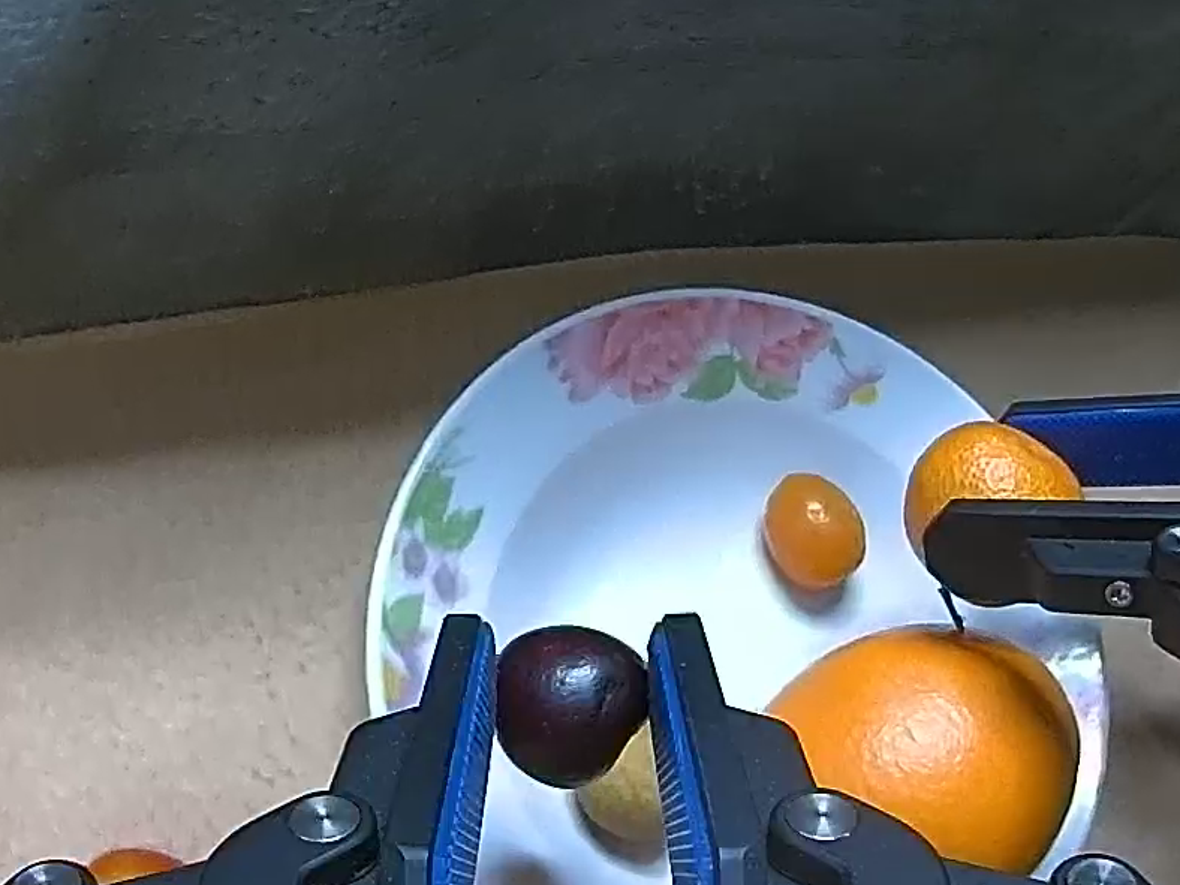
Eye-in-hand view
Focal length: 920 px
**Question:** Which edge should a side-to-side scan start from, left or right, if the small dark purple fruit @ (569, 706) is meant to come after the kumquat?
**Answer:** right

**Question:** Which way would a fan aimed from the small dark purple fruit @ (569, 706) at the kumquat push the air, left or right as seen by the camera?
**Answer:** right

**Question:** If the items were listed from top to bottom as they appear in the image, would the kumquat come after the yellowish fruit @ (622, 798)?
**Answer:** no

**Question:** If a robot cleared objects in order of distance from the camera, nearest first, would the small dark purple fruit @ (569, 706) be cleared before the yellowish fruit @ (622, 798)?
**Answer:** yes

